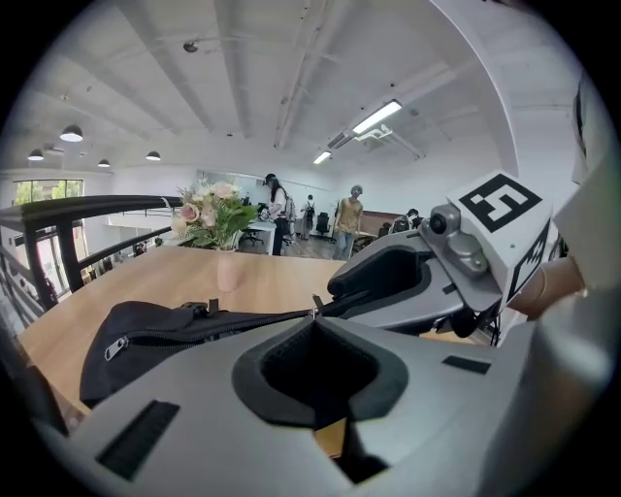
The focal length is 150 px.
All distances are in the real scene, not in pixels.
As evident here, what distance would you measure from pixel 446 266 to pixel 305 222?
5132 millimetres

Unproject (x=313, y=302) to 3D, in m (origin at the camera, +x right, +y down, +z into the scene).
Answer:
(0.009, 0.172, 0.441)

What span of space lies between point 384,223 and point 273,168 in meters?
4.236

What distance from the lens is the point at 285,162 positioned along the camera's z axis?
491.2cm

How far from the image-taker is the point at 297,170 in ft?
16.507

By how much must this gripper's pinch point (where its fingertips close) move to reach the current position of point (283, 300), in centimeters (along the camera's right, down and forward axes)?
(-8.9, 10.6, 31.0)

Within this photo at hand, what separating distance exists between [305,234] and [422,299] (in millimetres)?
5137

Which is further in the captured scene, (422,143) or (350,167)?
(350,167)

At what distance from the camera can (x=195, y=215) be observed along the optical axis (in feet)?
0.836

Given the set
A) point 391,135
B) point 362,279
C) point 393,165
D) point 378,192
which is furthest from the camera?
point 378,192

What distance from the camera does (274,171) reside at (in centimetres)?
492.9

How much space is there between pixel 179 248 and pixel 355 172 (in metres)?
5.234

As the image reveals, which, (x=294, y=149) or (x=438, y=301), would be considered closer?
(x=438, y=301)

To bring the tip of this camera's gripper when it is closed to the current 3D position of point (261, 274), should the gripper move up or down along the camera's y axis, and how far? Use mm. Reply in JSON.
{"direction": "down", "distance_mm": 53}

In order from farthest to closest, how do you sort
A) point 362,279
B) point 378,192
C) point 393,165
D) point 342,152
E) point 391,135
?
point 342,152
point 378,192
point 393,165
point 391,135
point 362,279

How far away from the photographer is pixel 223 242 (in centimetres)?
32.6

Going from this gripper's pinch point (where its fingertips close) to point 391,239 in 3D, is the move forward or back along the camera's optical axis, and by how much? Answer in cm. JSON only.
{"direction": "forward", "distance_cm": 3.5}

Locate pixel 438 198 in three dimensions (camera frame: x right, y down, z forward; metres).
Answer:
(2.480, -0.954, 2.256)

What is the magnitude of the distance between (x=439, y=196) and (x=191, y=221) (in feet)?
11.511

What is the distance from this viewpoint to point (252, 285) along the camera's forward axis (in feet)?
1.518

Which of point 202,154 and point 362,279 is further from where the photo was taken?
point 202,154

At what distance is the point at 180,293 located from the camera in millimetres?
323

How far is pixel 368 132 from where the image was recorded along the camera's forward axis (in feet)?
7.539

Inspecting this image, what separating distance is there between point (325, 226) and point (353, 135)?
128.59 inches

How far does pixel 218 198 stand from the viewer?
275 millimetres

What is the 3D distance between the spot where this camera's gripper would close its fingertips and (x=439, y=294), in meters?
0.089

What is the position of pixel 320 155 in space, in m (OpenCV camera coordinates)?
(0.299, -2.830, 4.092)
